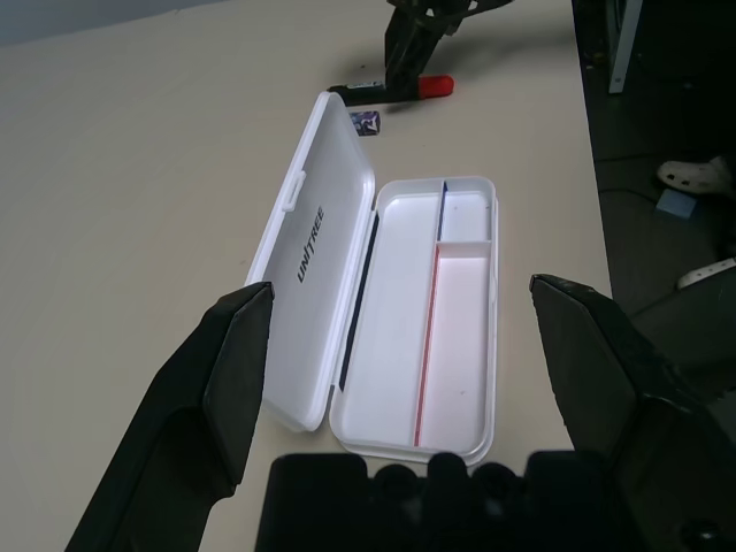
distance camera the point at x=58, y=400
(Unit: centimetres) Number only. 31.1
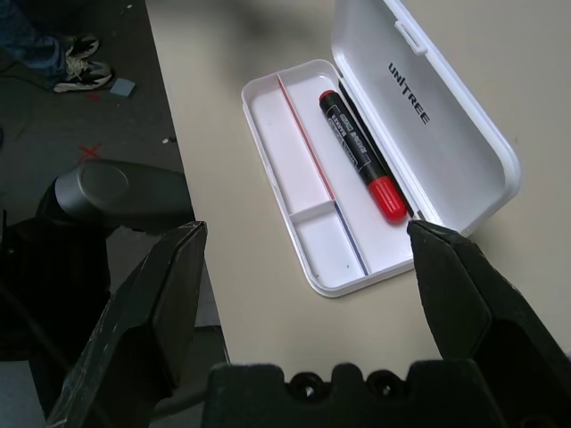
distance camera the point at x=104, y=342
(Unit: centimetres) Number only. 7.2
